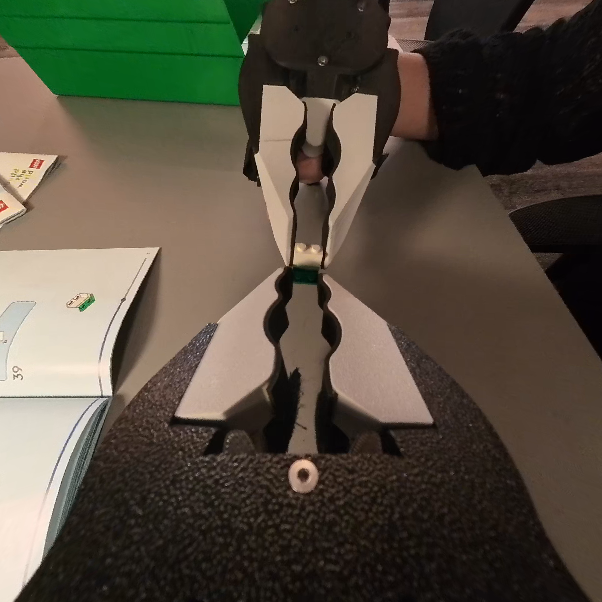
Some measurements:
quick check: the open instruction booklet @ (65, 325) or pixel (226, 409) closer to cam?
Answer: pixel (226, 409)
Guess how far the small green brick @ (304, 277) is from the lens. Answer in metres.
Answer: 0.146 m
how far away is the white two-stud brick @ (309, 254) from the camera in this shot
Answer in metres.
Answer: 0.140 m
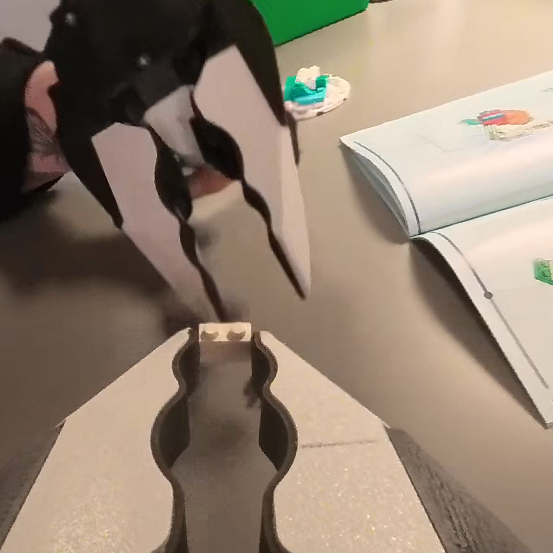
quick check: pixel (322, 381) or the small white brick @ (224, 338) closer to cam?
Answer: pixel (322, 381)
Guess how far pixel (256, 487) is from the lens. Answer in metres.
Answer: 0.171 m
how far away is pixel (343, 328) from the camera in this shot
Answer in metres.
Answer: 0.228 m
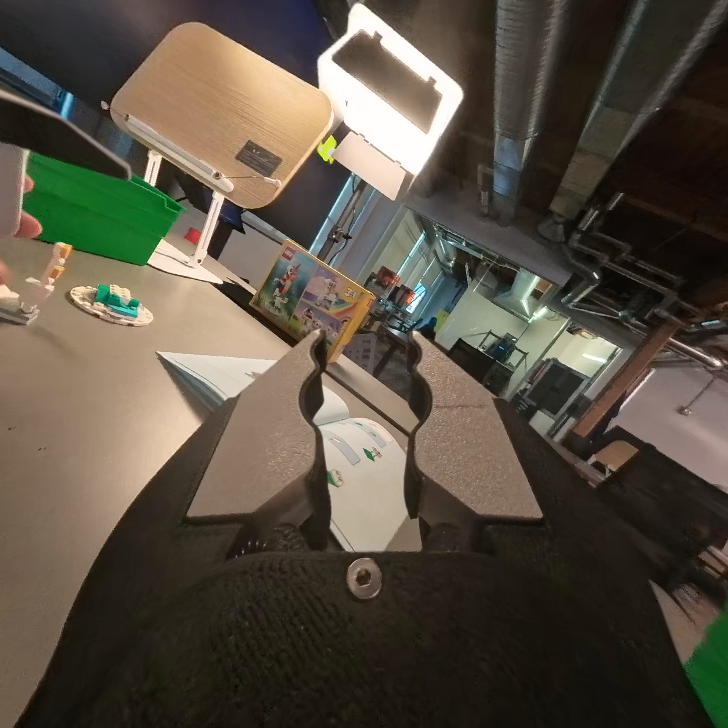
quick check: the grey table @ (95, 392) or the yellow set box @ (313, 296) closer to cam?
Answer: the grey table
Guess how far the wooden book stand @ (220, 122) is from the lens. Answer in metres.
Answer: 0.518 m
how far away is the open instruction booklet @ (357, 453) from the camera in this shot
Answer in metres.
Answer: 0.288 m
